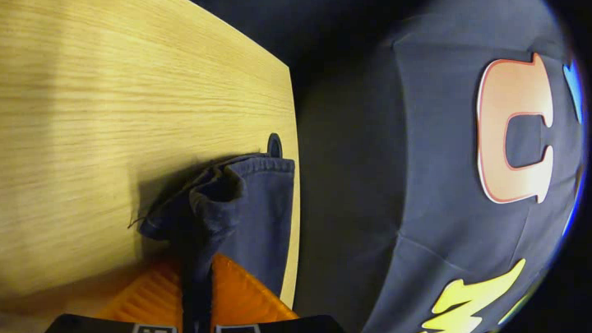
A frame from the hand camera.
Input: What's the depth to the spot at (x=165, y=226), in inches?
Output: ~4.6 inches
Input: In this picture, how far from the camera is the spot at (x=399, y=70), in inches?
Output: ~13.6 inches
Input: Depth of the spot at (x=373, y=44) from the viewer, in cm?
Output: ~34.6 centimetres
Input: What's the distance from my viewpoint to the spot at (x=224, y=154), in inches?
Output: ~7.5 inches
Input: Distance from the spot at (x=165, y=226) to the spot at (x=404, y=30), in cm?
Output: ~40.6 centimetres
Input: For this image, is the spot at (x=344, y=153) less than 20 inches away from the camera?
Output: yes
